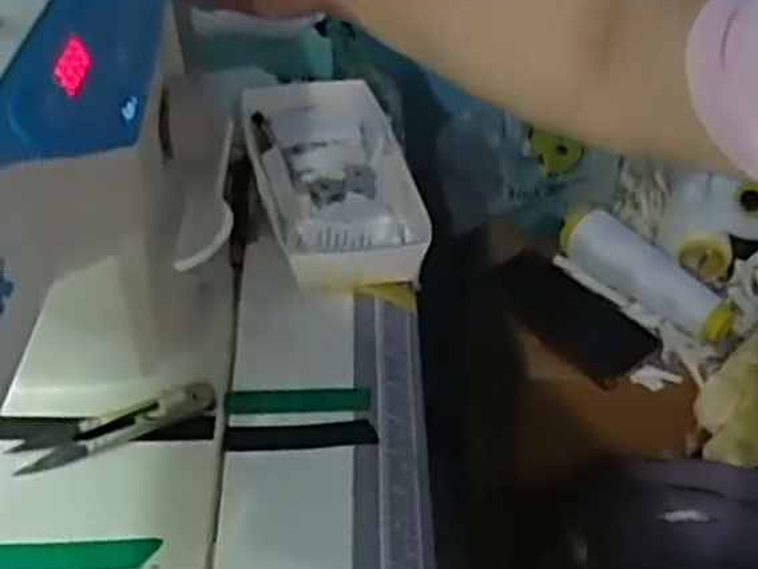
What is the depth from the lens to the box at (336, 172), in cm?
64.2
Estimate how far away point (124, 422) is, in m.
0.509
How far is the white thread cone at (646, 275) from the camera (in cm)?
86.0
